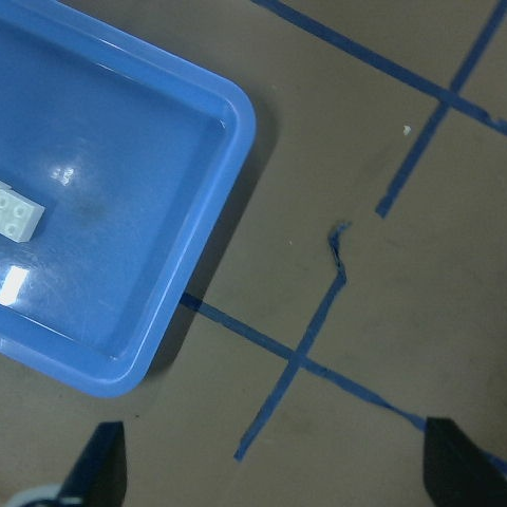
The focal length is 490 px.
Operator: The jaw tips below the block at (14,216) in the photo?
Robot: Yes.
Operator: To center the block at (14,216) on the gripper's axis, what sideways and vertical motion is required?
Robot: Left: 188 millimeters, then up: 62 millimeters.
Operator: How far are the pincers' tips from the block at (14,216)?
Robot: About 308 millimeters.
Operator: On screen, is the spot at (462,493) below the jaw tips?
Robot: Yes.
